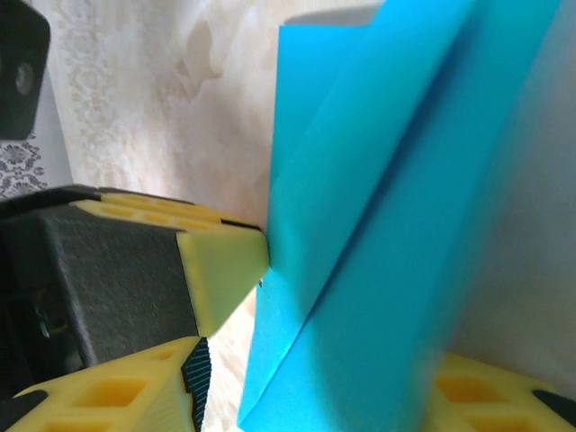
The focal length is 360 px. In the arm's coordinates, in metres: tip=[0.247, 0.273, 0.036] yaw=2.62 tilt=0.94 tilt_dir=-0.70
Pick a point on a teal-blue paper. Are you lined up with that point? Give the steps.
Teal-blue paper: pixel (343, 328)
Going straight down, the gripper lands at: (349, 323)
Offset right in the image ≈ -0.002 m
Offset up in the image ≈ -0.004 m
Image right, in the arm's axes = (cos(yaw), sin(yaw)) = (cos(2.62), sin(2.62)) = (-0.867, 0.498)
Image up, in the arm's axes = (-sin(yaw), cos(yaw)) = (-0.498, -0.867)
Move = offset right × image right + offset up × image up = -0.002 × (-0.867, 0.498) + (-0.004) × (-0.498, -0.867) = (0.004, 0.002) m
Goal = tip + move = (0.247, 0.273) + (0.004, 0.002) = (0.251, 0.275) m
Distance to move = √(0.004² + 0.002²) = 0.004 m
Lined up (within 0.02 m)? 0.004 < 0.02, so yes
